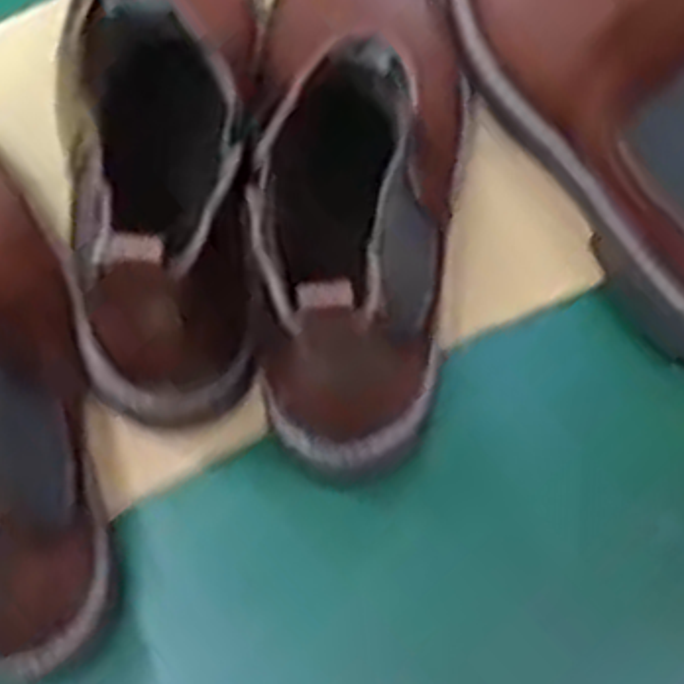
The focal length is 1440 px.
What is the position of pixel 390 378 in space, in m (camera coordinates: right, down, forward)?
(0.020, 0.015, 0.584)

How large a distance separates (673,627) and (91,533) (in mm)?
265

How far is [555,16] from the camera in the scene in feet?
2.175

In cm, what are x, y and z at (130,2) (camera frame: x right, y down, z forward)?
(-7.8, -12.5, 53.9)

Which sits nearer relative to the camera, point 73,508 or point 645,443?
point 73,508

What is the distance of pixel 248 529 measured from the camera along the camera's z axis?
0.636 metres

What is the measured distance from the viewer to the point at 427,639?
641 millimetres

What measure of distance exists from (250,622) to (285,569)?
0.093 feet

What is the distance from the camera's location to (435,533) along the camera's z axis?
25.54 inches

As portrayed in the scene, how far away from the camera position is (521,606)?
64.7cm

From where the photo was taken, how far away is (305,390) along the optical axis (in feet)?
1.937

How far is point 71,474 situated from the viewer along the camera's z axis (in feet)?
1.911

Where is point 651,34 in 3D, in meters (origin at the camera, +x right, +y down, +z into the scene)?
(0.123, -0.122, 0.576)

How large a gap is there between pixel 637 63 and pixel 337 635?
10.90 inches

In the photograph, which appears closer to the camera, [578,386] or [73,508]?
[73,508]

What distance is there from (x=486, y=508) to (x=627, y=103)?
0.189 meters

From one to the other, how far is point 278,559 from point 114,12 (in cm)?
24.6

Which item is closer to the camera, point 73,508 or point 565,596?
point 73,508

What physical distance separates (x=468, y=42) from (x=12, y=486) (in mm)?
302

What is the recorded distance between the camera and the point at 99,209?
516mm

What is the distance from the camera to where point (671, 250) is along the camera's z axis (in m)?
0.615
